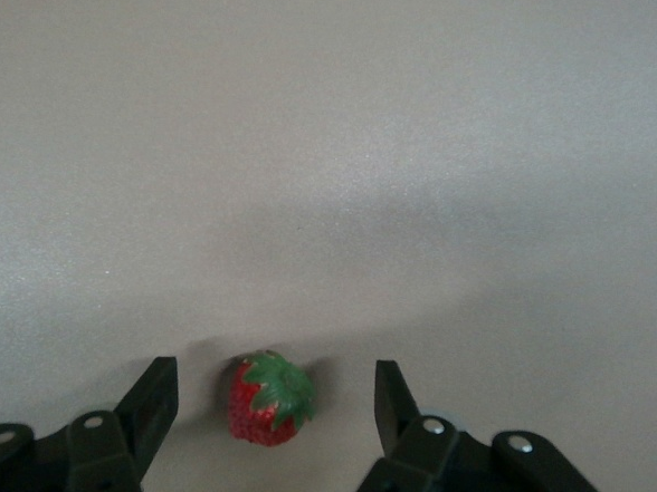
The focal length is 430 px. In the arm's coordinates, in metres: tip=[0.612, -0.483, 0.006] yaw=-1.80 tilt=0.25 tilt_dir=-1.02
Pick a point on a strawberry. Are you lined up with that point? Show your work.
Strawberry: pixel (267, 398)
Going straight down, the gripper lands at: (275, 392)
Error right in the image ≈ -0.005 m
Error up in the image ≈ 0.003 m
Image right, in the arm's axes = (cos(yaw), sin(yaw)) = (cos(-1.80), sin(-1.80)) = (-0.227, -0.974)
Image up, in the arm's axes = (-sin(yaw), cos(yaw)) = (0.974, -0.227)
Move = error right · image right + error up · image up = -0.005 · (-0.227, -0.974) + 0.003 · (0.974, -0.227) = (0.004, 0.004) m
Target = tip + move = (0.612, -0.483) + (0.004, 0.004) = (0.616, -0.479) m
Distance to move = √(0.004² + 0.004²) = 0.006 m
Lined up (within 0.02 m)? 0.006 < 0.02, so yes
